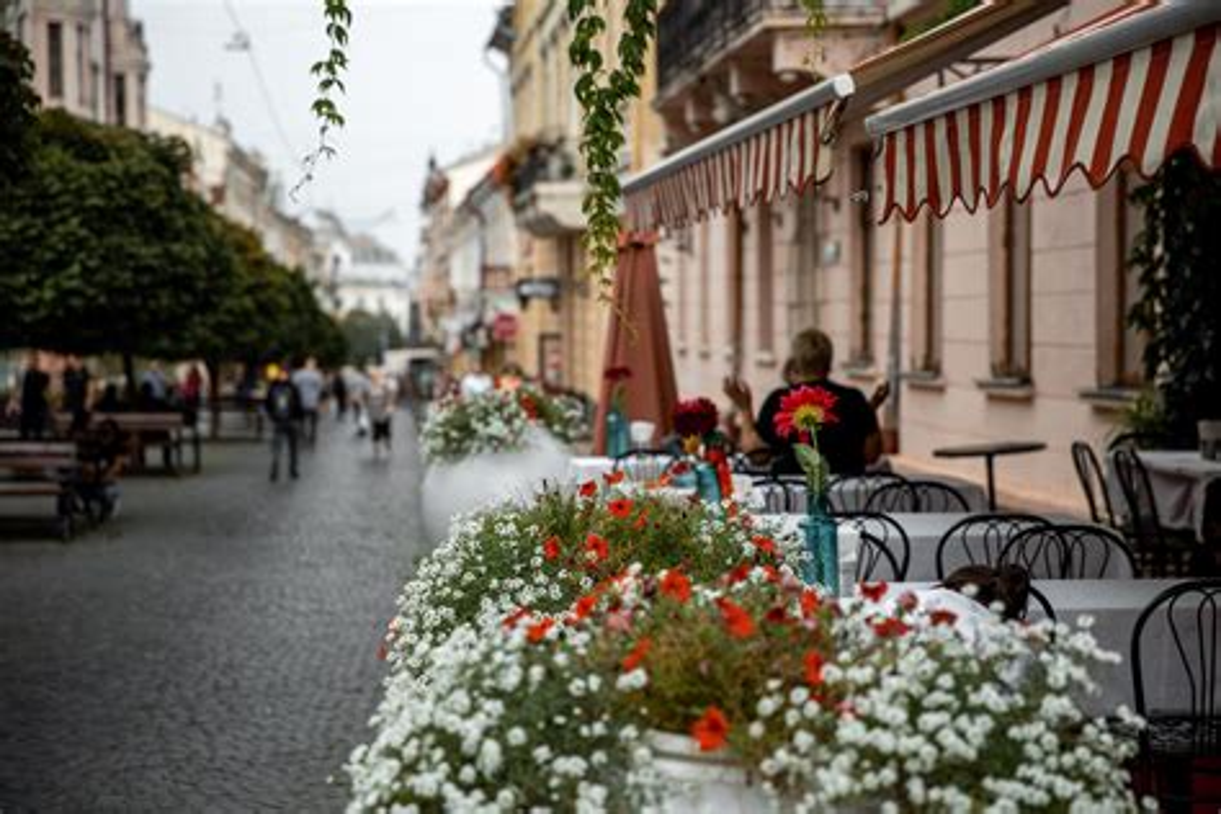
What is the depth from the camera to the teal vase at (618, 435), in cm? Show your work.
Edges: (617, 406), (616, 458)
Actual size across the view ≈ 39.9 cm
Apparent size = sqrt((617 - 616)^2 + (458 - 406)^2) = 52 px
Focal length ≈ 2160 px
Depth = focal length * actual size / apparent size = 2160 * 39.9 / 52 = 1657.4 cm
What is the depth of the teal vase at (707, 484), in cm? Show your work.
Edges: (704, 461), (710, 502)
Actual size across the view ≈ 18.2 cm
Apparent size = sqrt((710 - 704)^2 + (502 - 461)^2) = 41 px
Depth = focal length * actual size / apparent size = 2160 * 18.2 / 41 = 958.8 cm
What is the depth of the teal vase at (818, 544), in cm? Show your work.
Edges: (821, 494), (827, 592)
Actual size across the view ≈ 33.2 cm
Apparent size = sqrt((827 - 821)^2 + (592 - 494)^2) = 98 px
Depth = focal length * actual size / apparent size = 2160 * 33.2 / 98 = 731.8 cm
